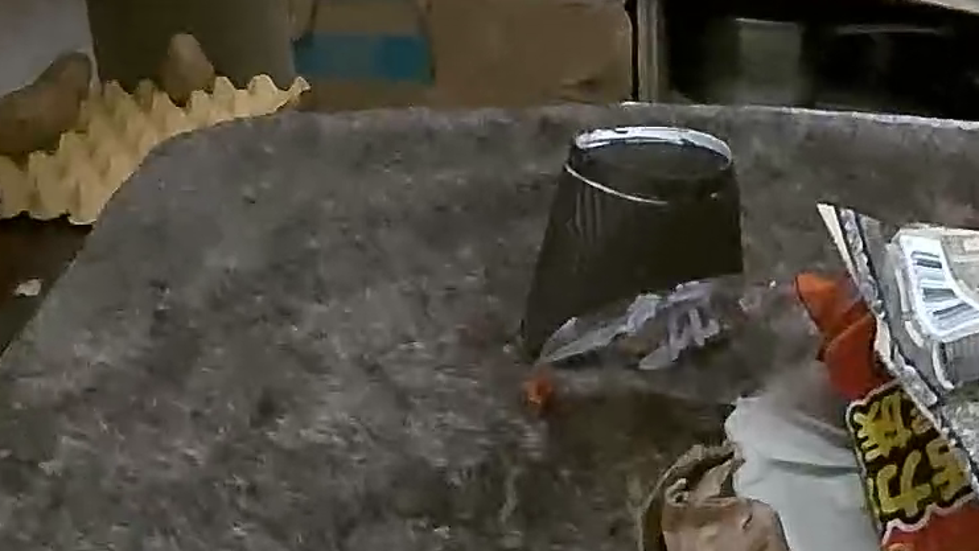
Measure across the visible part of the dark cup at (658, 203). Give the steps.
Physical size ≈ 6.8 cm
Edge pixels: (541, 250), (735, 173)
Apparent size = √((735 − 541)² + (250 − 173)²) = 209 px
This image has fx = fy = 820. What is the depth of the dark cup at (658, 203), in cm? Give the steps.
Depth = focal length × physical size ÷ apparent size = 820 × 6.8 ÷ 209 = 26.7 cm
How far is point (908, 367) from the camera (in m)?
0.16
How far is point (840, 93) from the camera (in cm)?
94.9
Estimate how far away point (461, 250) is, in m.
0.35
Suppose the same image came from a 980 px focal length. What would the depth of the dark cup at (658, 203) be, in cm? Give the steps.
Depth = focal length × physical size ÷ apparent size = 980 × 6.8 ÷ 209 = 31.9 cm
